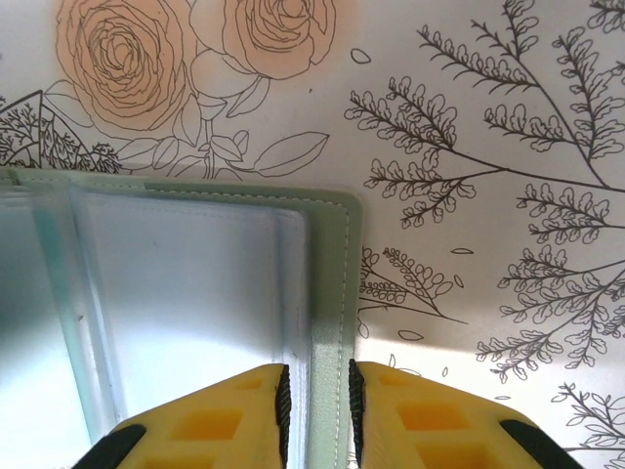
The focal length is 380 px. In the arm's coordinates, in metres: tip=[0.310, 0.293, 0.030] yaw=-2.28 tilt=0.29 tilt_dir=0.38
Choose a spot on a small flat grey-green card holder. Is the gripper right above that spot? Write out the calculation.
Small flat grey-green card holder: at (331, 254)
Where the gripper would land: (330, 350)
Gap right in the picture ≈ 0.000 m
Gap up in the picture ≈ 0.028 m
Picture right, in the arm's axes = (cos(yaw), sin(yaw)) = (cos(-2.28), sin(-2.28)) = (-0.651, -0.759)
Picture up, in the arm's axes = (-sin(yaw), cos(yaw)) = (0.759, -0.651)
Move = gap right × picture right + gap up × picture up = 0.000 × (-0.651, -0.759) + 0.028 × (0.759, -0.651) = (0.021, -0.018) m
Goal = tip + move = (0.310, 0.293) + (0.021, -0.018) = (0.331, 0.275) m
Length of the move = √(0.021² + (-0.018)²) = 0.028 m
Lined up (within 0.02 m)? 0.028 ≥ 0.02, so no
